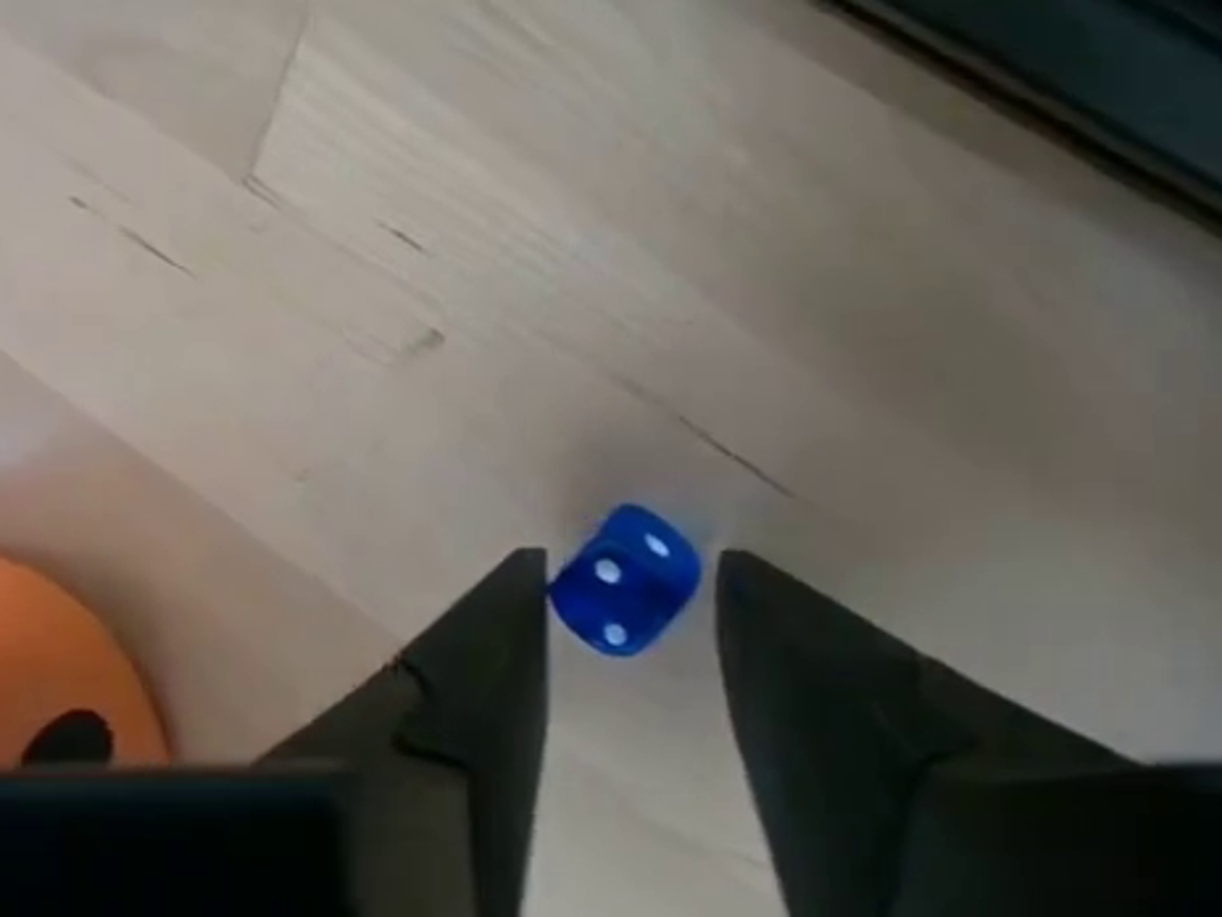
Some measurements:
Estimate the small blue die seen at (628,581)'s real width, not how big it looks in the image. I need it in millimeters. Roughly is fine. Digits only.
17
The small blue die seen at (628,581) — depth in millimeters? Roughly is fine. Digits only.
102
